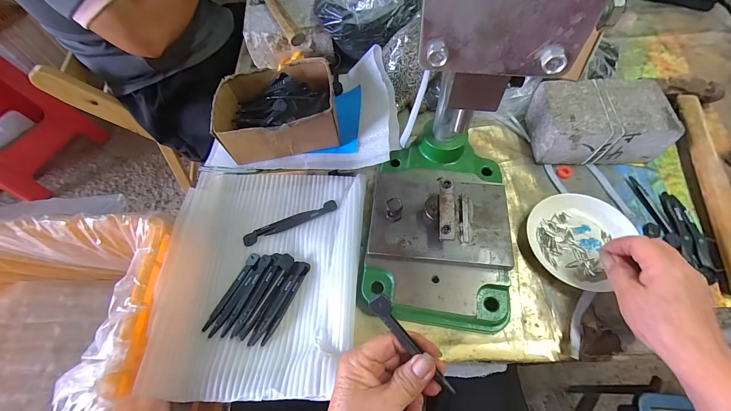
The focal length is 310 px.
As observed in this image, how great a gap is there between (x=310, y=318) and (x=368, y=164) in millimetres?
207

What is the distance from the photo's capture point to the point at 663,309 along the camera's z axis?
24.5 centimetres

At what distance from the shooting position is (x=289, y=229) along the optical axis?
0.398 meters

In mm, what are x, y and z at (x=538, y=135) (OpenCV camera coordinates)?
(237, -96, 422)

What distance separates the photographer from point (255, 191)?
43.2 cm

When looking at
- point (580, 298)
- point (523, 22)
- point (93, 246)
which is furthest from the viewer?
point (93, 246)

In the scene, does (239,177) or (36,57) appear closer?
(239,177)

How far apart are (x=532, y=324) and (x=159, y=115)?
0.738 m

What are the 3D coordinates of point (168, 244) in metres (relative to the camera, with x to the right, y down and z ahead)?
(-0.235, 0.047, 0.368)

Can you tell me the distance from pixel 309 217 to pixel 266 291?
0.343 feet

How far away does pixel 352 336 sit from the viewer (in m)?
0.318

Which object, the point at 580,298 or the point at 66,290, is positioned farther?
the point at 66,290

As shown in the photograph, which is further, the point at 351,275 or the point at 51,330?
the point at 51,330

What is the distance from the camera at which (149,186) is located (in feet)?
3.495

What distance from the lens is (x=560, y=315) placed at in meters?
0.331

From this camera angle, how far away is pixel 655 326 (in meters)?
0.249

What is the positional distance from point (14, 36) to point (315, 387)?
1.432m

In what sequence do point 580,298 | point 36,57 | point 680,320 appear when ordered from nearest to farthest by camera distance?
point 680,320 → point 580,298 → point 36,57

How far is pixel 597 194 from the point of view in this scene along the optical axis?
1.317 ft

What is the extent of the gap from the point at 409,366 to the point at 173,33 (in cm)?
57.5

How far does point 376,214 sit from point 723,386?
11.68 inches

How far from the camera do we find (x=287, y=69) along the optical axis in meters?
0.453

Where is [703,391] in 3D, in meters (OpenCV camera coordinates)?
(0.244, 0.135, 0.223)
